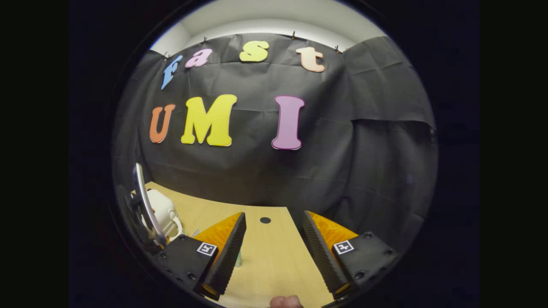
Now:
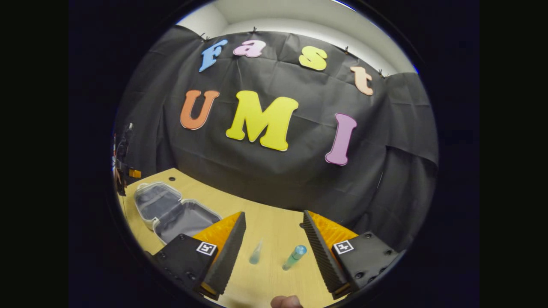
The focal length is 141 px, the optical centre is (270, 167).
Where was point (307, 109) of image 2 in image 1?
[248, 100]
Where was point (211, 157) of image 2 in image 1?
[173, 164]
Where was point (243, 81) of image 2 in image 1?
[191, 89]
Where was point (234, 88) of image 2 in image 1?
[185, 98]
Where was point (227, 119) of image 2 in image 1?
[181, 127]
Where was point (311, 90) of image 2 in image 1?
[251, 82]
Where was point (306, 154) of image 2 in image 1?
[251, 144]
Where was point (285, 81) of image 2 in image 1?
[226, 79]
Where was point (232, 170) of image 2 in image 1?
[192, 173]
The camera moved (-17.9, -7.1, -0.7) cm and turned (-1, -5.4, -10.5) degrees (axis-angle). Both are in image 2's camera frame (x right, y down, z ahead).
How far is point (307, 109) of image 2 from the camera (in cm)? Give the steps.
Same point in image 1: (248, 100)
Lens distortion: too large to triangulate
Depth: about 69.1 cm
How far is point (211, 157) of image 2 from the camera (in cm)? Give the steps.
Same point in image 1: (173, 164)
Lens distortion: too large to triangulate
Depth: about 83.3 cm
